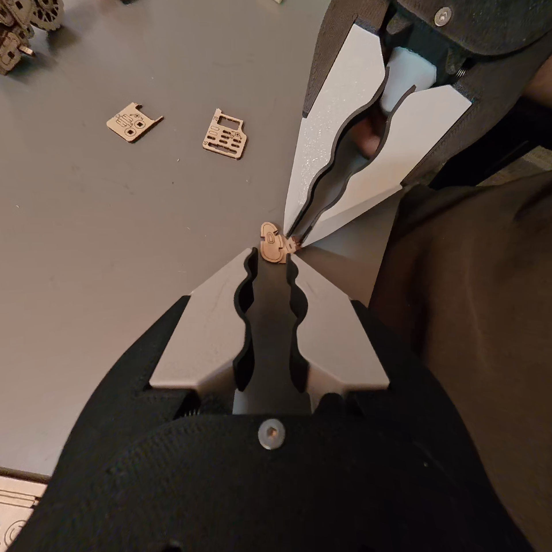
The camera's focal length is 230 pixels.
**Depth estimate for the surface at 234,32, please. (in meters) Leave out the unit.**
0.202

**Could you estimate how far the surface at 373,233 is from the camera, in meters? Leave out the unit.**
0.176

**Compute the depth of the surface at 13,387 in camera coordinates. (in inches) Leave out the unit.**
4.7

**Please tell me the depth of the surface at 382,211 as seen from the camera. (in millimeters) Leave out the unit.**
182

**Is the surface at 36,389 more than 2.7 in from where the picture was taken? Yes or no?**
Yes.

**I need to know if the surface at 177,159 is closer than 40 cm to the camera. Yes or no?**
Yes.

